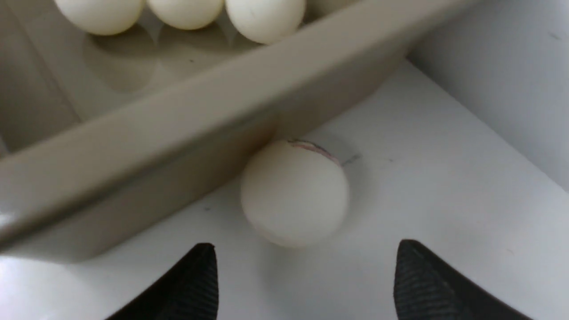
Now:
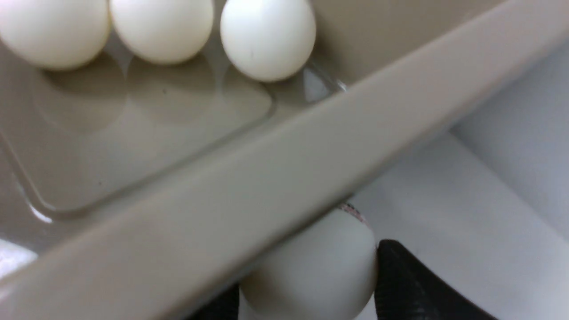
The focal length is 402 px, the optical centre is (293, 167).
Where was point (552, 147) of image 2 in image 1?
[510, 78]
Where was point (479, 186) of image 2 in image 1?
[448, 114]
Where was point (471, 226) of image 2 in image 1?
[438, 143]
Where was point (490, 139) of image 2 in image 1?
[461, 77]
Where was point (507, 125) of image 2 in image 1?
[475, 64]
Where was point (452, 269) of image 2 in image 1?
[420, 175]
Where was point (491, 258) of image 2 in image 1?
[454, 167]
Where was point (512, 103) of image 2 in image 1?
[476, 43]
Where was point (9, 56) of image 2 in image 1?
[62, 18]
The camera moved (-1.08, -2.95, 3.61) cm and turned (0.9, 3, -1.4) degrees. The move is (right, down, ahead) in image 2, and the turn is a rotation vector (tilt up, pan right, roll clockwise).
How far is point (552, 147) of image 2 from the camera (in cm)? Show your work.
Match in image 1: (510, 78)
Lens distortion: small
With the camera's turn undone = (510, 78) rotated by (-0.9, -3, 1.4) degrees = (485, 92)
Parallax in x = 485 - 552 = -67 px
Pixels from centre = 485 - 293 = 192 px
Depth = (focal length * move right - pixels from centre * move ahead) / parallax = (402 * (-1.08) - 192 * 3.61) / (-67) = (-434.16 - 693.12) / (-67) = -1127.28 / (-67) = 16.8 cm
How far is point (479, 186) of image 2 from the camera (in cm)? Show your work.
Match in image 1: (448, 114)
Lens distortion: small
With the camera's turn undone = (448, 114) rotated by (-0.9, -3, 1.4) degrees = (425, 125)
Parallax in y = 125 - 186 = -61 px
Pixels from centre = 125 - 167 = -42 px
Depth = (focal length * move down - pixels from centre * move ahead) / parallax = (402 * (-2.95) - (-42) * 3.61) / (-61) = (-1185.9 - (-151.62)) / (-61) = -1034.28 / (-61) = 17.0 cm
